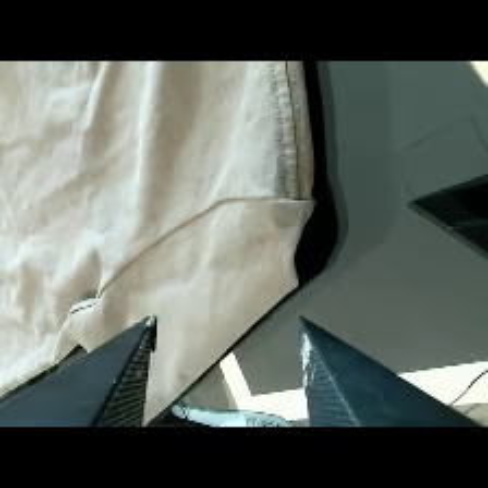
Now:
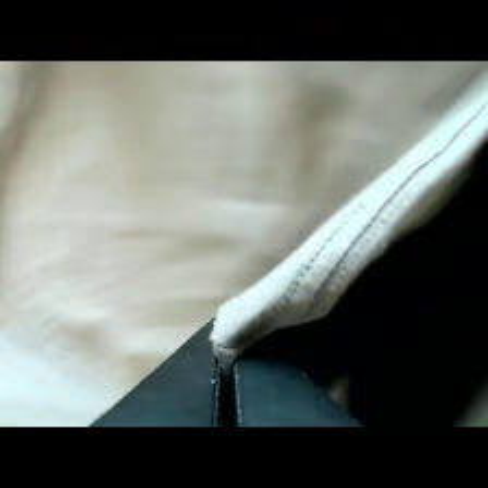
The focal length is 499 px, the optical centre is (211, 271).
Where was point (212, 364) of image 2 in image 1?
on the gripper
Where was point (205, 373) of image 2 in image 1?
on the gripper
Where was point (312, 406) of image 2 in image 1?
on the gripper
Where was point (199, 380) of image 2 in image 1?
on the gripper
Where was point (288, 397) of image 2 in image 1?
on the gripper
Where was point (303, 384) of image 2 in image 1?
on the gripper
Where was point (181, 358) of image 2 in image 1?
on the gripper
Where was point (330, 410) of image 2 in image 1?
on the gripper
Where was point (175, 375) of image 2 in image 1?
on the gripper
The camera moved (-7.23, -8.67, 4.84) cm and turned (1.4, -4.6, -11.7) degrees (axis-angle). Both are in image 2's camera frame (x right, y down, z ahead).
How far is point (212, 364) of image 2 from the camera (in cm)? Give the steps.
Same point in image 1: it moves with the camera, so can't triangulate
Estimated depth ~ 12.8 cm
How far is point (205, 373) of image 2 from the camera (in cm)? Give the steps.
Same point in image 1: it moves with the camera, so can't triangulate
Estimated depth ~ 12.3 cm
